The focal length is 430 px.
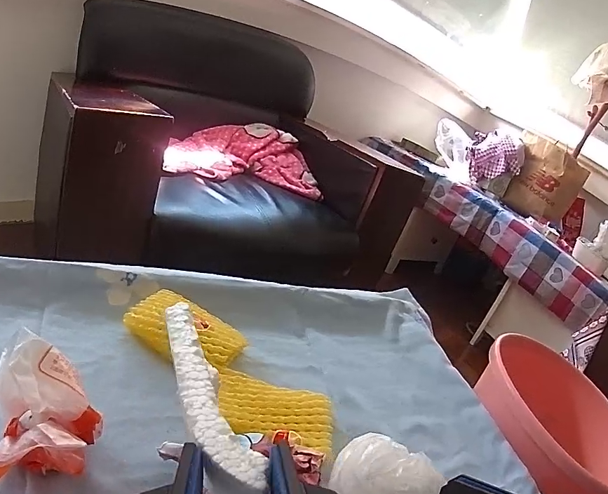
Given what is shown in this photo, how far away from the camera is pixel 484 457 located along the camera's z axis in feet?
0.95

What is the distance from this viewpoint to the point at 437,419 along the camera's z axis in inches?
12.46

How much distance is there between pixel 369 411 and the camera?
297 mm

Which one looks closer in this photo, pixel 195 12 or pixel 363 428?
pixel 363 428

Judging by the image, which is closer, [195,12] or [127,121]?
[127,121]

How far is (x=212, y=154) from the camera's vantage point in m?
1.14

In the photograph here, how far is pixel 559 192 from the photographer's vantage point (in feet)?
5.45

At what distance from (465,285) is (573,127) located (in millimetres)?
1066

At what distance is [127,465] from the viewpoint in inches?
7.34

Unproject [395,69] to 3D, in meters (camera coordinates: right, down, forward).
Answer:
(0.427, -0.814, 1.814)

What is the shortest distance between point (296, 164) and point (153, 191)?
582 mm

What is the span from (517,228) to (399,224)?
0.59 m

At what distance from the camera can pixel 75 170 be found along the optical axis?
660mm

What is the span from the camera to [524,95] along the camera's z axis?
2110 mm

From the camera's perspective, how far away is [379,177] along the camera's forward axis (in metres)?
1.07

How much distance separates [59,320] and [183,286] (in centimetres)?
10.1

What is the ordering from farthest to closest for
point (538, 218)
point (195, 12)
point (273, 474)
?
point (538, 218) → point (195, 12) → point (273, 474)

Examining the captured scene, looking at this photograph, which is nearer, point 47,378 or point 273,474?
point 273,474

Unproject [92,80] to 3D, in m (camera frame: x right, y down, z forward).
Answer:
(-0.549, -0.492, 1.034)

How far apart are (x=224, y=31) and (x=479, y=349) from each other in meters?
1.47

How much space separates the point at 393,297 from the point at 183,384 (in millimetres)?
374

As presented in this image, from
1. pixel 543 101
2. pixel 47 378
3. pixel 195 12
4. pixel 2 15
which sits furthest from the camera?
pixel 543 101

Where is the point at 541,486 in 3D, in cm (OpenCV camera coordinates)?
(20.4, 17.7, 27.5)
